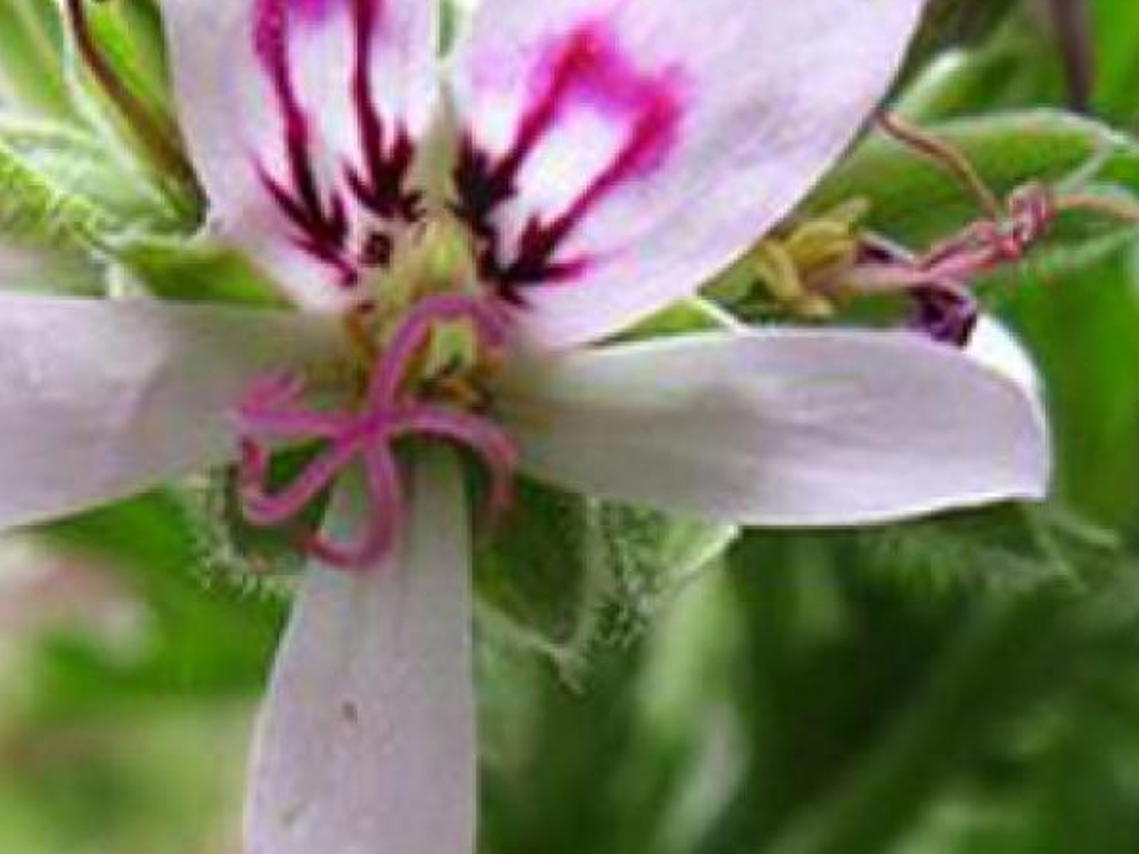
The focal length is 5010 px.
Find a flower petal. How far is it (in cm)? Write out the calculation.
Location: (780, 427)
Edge pixels: (505, 415), (1044, 438)
Apparent size = √((1044 − 505)² + (438 − 415)²) = 539 px
True size ≈ 1.4 cm
Depth = focal length × true size / apparent size = 5010 × 1.4 / 539 = 13.0 cm
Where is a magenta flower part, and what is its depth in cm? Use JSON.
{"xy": [369, 438], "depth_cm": 13.1}
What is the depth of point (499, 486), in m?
0.131
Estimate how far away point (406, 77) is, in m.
0.131
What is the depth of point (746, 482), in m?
0.128
